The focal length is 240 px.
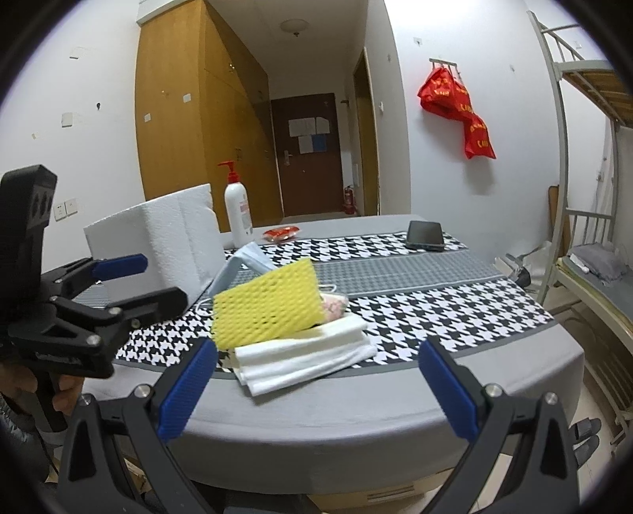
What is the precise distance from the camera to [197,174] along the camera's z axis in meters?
1.386

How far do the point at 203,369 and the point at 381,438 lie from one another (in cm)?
13.2

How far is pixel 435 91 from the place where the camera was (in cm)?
94.6

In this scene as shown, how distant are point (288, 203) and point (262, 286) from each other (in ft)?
12.825

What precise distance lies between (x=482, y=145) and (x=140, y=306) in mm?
1645

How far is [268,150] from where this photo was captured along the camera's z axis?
3.193 metres

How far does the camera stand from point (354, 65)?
2.074m

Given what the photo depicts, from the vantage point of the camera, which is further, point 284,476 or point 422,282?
point 422,282

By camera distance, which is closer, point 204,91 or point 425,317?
point 425,317

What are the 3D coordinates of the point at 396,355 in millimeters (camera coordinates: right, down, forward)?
(74, 80, 208)

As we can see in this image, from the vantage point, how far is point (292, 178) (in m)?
3.768

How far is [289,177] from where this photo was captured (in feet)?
12.343

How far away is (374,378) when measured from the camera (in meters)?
0.187

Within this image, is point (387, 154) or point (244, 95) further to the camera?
point (244, 95)

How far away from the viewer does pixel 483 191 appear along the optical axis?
1273mm

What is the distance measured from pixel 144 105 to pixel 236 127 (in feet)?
3.052

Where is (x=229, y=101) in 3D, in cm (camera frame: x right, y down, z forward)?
(-77.0, -146.9, 164.6)
